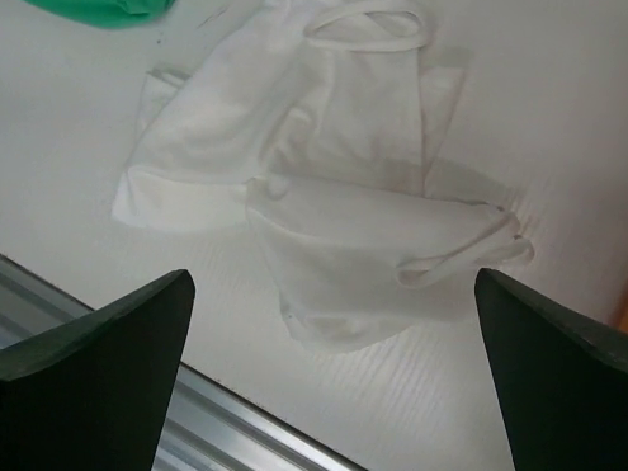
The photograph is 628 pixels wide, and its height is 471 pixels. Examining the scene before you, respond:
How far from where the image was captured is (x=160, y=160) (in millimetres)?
337

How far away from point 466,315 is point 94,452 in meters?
0.257

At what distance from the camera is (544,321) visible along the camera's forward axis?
10.1 cm

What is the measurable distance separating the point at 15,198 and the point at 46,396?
369 mm

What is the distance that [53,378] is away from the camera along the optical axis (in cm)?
8.2

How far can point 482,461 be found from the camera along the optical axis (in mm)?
318

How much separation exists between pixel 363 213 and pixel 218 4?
178mm

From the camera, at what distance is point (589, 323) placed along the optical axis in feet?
0.327

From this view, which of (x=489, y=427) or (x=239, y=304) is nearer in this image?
(x=489, y=427)

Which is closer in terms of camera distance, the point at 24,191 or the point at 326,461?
the point at 326,461

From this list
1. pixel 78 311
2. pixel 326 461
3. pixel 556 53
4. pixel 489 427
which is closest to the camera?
pixel 556 53

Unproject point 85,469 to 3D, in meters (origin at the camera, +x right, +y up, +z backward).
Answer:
(-0.042, -0.043, -0.093)

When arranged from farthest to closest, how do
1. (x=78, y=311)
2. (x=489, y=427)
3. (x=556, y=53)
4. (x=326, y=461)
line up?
(x=78, y=311)
(x=326, y=461)
(x=489, y=427)
(x=556, y=53)

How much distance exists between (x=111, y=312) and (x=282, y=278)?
21.3cm

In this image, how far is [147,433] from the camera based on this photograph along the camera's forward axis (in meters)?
0.121

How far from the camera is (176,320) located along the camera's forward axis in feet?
0.466

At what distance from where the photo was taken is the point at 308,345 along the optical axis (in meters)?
0.341

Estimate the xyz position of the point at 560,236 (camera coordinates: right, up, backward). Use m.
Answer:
(0.152, -0.001, -0.297)

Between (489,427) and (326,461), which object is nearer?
(489,427)

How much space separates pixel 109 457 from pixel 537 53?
30.4 cm

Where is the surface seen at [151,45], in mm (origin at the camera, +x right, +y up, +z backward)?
(-116, 136, -356)

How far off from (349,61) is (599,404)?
0.281 metres

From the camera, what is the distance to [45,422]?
0.080 metres
